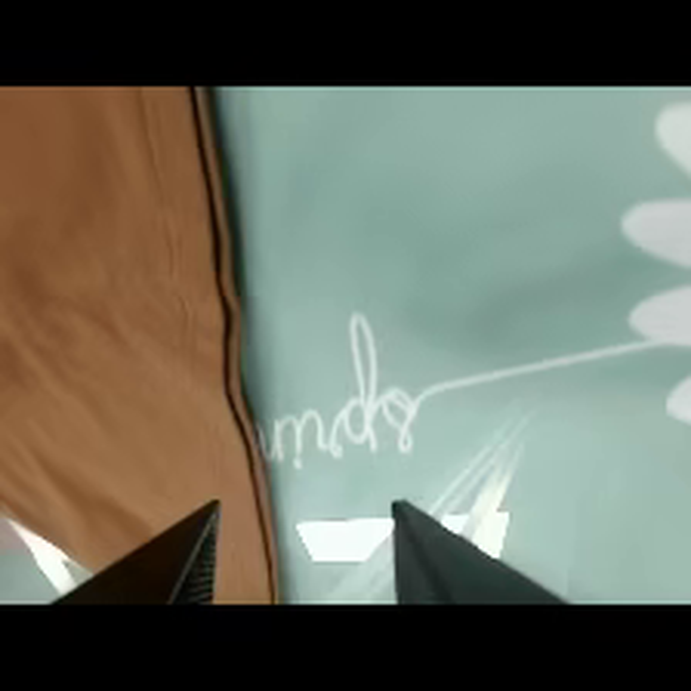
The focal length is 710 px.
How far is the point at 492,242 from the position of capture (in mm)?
172

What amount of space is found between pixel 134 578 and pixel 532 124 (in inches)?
5.01

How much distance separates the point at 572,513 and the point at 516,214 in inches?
3.32

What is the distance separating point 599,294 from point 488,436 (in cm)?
5.4

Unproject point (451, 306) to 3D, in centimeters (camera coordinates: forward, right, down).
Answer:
(18.7, 4.0, -2.0)

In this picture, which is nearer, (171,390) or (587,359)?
(587,359)

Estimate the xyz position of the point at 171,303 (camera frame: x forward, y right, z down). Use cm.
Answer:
(25.2, -4.6, -2.9)

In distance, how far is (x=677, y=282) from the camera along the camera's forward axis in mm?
151

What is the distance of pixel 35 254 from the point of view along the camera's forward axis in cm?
27.5

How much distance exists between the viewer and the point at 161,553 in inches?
6.07

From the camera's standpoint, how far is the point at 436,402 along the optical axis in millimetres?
205

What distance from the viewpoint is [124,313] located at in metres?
0.267

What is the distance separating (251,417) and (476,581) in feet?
0.433

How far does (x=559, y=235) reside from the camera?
162mm

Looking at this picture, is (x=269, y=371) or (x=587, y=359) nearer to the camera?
(x=587, y=359)

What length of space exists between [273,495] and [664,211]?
0.173 meters

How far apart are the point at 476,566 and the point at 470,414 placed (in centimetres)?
6.1

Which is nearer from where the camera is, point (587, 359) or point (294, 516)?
point (587, 359)

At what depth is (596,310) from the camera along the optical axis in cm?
16.4

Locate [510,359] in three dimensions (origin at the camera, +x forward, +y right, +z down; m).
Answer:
(0.184, 0.055, -0.006)

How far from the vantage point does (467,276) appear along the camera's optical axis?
18.1 cm
